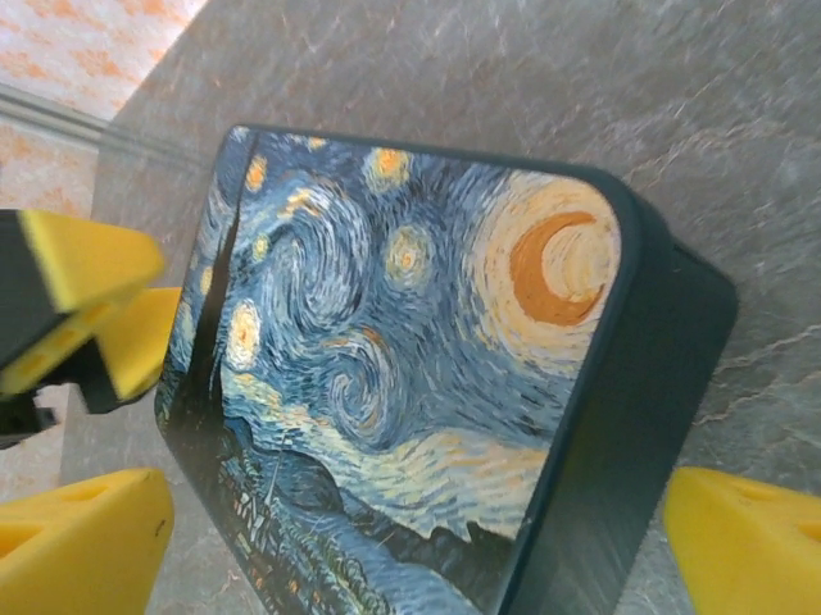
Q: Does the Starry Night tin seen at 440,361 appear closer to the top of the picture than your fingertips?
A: yes
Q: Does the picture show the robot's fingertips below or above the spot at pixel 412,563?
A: above
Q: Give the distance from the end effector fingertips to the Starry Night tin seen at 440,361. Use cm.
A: 2.5 cm
